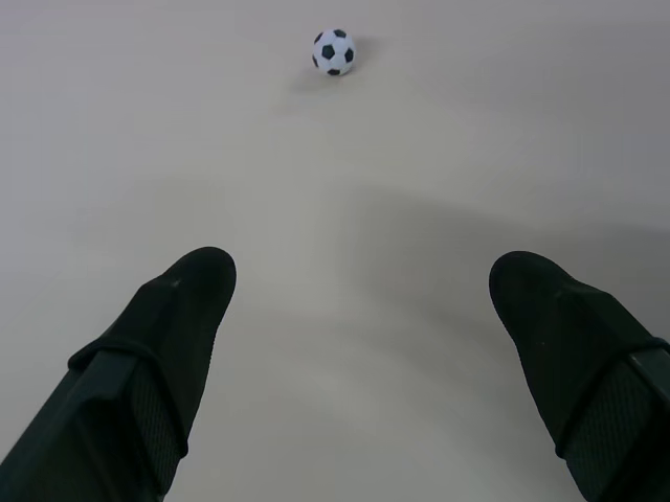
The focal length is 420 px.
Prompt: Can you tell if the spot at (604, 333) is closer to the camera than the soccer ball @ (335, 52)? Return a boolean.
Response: True

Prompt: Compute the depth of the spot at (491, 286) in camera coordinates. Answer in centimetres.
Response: It's about 10.6 centimetres away.

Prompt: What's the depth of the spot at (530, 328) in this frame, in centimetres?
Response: About 8.7 centimetres from the camera.

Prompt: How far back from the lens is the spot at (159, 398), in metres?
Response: I'd say 0.067 metres.

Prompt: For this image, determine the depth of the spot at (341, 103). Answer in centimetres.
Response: The camera is 20.4 centimetres from the spot at (341, 103).

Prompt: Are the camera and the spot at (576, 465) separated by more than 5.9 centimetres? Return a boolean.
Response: True

